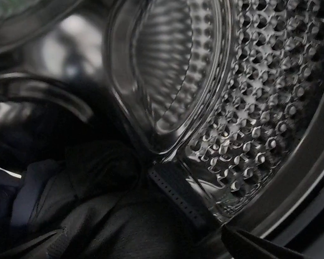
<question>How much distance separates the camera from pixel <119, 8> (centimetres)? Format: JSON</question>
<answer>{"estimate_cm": 15}</answer>
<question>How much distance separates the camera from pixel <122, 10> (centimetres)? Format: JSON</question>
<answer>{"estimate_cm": 15}</answer>
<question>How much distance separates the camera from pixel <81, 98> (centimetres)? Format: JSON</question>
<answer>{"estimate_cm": 19}</answer>
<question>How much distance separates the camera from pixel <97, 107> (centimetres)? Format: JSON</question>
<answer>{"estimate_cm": 21}</answer>
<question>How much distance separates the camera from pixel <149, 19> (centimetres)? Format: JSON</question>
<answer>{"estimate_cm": 18}</answer>
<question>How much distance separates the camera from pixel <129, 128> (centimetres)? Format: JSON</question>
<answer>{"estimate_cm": 25}</answer>
